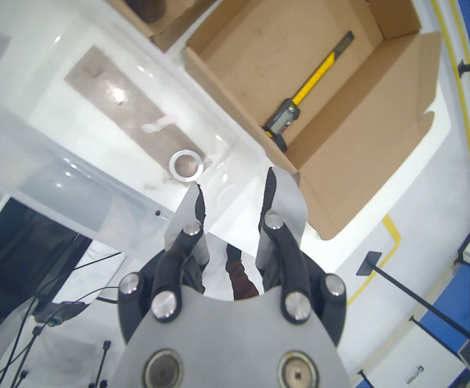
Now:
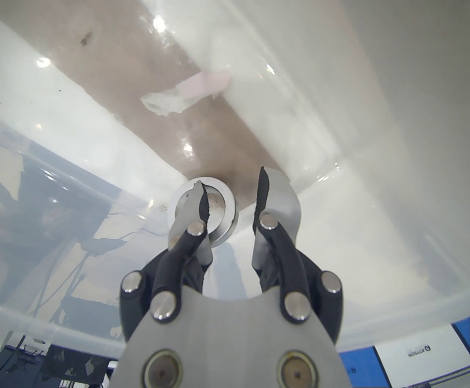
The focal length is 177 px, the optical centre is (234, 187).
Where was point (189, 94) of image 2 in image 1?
[162, 124]
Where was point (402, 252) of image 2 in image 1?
hidden
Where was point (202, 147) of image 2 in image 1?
[167, 146]
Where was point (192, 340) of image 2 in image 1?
on the gripper
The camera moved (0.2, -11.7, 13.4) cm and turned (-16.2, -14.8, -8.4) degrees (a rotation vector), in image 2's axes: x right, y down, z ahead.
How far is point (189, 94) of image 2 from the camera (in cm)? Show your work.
Same point in image 1: (162, 124)
Lens distortion: small
Corrected for the turn = (162, 124) rotated by (16.2, 14.8, 8.4) degrees = (219, 58)
Shift in y = 58 - 94 = -36 px
Pixels from centre = 58 - 187 = -129 px
Depth = (focal length · move down - pixels from centre · move ahead) / shift = (177 · (-11.7) - (-129) · 13.4) / (-36) = (-2070.9 - (-1728.6)) / (-36) = -342.3 / (-36) = 9.5 cm
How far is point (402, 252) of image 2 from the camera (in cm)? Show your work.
Same point in image 1: hidden, so can't triangulate
Estimated depth ≈ 20.7 cm
